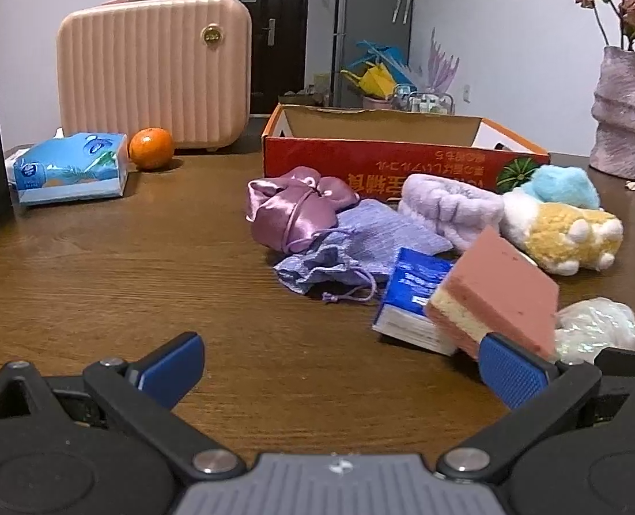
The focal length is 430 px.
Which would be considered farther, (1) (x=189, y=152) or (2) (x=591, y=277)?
(1) (x=189, y=152)

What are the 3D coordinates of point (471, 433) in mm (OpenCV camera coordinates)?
(78, 92, 201)

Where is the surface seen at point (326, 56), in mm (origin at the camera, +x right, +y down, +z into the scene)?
(81, -2299, 4556)

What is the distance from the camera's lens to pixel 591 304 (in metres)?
0.212

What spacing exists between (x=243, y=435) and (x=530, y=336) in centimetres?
15.3

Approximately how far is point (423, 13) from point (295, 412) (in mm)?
2992

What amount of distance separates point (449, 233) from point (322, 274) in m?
0.129

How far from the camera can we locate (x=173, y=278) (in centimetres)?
32.4

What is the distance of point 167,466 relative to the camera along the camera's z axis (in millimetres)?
59

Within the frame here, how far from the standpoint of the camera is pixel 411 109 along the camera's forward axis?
209.1 cm

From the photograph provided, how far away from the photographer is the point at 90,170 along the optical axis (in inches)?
17.08

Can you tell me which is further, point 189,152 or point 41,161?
point 189,152

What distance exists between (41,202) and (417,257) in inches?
16.74

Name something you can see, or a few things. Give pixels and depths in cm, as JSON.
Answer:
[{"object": "purple satin pouch", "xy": [288, 208], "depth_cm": 32.1}, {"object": "pink sponge", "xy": [498, 300], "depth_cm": 21.4}, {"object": "pink case", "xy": [155, 76], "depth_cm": 56.1}, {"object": "blue tissue box", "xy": [69, 171], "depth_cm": 42.5}, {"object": "lavender drawstring pouch", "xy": [346, 260], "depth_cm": 29.0}, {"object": "blue tissue pack", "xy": [412, 300], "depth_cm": 25.4}]

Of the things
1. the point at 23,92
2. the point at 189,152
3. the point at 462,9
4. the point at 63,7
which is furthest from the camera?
the point at 23,92

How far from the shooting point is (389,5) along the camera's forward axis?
108.53 inches

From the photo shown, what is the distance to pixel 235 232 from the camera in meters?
0.401

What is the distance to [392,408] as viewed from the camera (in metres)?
0.218
